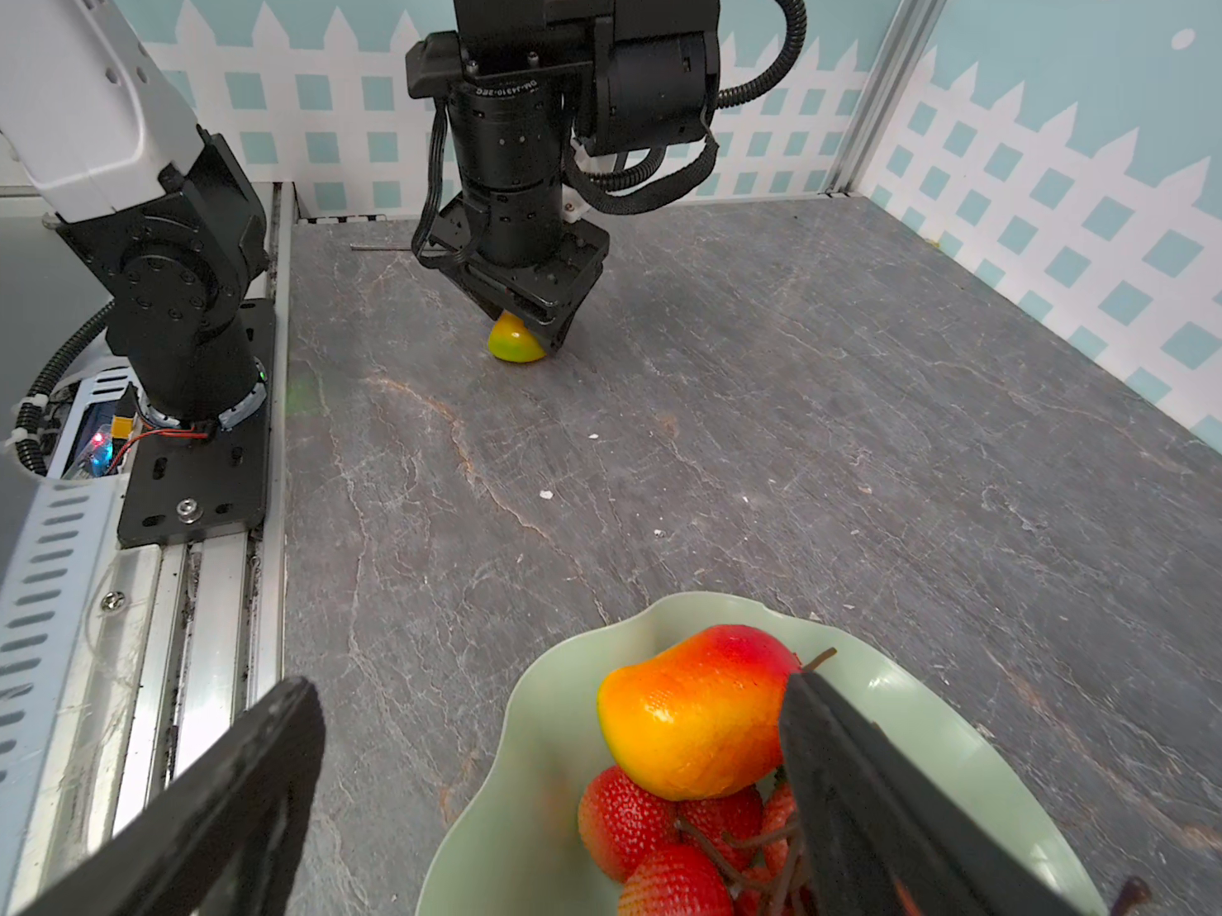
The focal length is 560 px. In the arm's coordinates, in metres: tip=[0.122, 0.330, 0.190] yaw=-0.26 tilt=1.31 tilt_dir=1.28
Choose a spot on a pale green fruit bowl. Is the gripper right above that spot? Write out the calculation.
Pale green fruit bowl: at (545, 740)
Where the gripper would land: (499, 882)
Gap right in the picture ≈ 0.016 m
Gap up in the picture ≈ 0.041 m
Picture right, in the arm's axes = (cos(yaw), sin(yaw)) = (cos(-0.26), sin(-0.26)) = (0.966, -0.257)
Picture up, in the arm's axes = (-sin(yaw), cos(yaw)) = (0.257, 0.966)
Move = gap right × picture right + gap up × picture up = 0.016 × (0.966, -0.257) + 0.041 × (0.257, 0.966) = (0.026, 0.035) m
Goal = tip + move = (0.122, 0.330) + (0.026, 0.035) = (0.148, 0.365) m
Length of the move = √(0.026² + 0.035²) = 0.044 m
Lined up (within 0.02 m)? 0.044 ≥ 0.02, so no
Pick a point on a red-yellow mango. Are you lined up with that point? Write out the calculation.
Red-yellow mango: at (694, 719)
Where the gripper would land: (499, 882)
Gap right in the picture ≈ 0.065 m
Gap up in the picture ≈ 0.039 m
Picture right, in the arm's axes = (cos(yaw), sin(yaw)) = (cos(-0.26), sin(-0.26)) = (0.966, -0.257)
Picture up, in the arm's axes = (-sin(yaw), cos(yaw)) = (0.257, 0.966)
Move = gap right × picture right + gap up × picture up = 0.065 × (0.966, -0.257) + 0.039 × (0.257, 0.966) = (0.073, 0.021) m
Goal = tip + move = (0.122, 0.330) + (0.073, 0.021) = (0.195, 0.351) m
Length of the move = √(0.073² + 0.021²) = 0.076 m
Lined up (within 0.02 m)? 0.076 ≥ 0.02, so no
